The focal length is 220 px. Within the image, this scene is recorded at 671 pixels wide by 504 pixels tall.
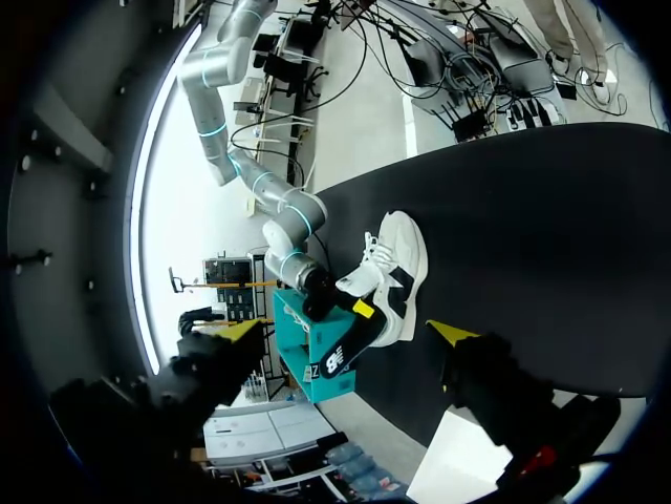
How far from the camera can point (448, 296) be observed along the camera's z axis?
1.230 feet

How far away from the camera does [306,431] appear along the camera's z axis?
232.3cm

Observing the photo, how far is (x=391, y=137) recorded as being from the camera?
1.548 meters

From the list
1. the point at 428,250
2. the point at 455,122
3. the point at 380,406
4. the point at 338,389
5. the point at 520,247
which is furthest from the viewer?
the point at 455,122

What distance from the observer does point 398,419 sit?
45.4 cm

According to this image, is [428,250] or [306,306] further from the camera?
[306,306]

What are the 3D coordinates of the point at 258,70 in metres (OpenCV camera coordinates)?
(-1.548, -3.302, 2.951)

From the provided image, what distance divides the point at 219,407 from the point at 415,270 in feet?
12.108

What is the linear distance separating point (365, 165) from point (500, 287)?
175.6 cm

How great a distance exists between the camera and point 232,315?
2652 mm

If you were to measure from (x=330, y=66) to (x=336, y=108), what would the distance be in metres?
0.961

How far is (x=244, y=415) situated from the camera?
2.423 meters

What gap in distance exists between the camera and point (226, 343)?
0.238ft

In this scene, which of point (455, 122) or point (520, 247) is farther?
point (455, 122)

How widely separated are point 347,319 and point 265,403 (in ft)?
10.945

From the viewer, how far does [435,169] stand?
1.296ft

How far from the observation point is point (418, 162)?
1.414 ft

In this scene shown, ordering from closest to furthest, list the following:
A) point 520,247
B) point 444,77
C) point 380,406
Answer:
point 520,247
point 380,406
point 444,77

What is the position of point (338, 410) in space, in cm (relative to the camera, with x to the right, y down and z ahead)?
(-3.6, 213.4, 232.0)

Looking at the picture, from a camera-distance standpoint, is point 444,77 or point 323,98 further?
point 323,98

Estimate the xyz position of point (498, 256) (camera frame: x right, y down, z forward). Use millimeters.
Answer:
(253, 16, 289)

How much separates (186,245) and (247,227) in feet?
3.378

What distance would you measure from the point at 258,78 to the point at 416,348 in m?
4.421
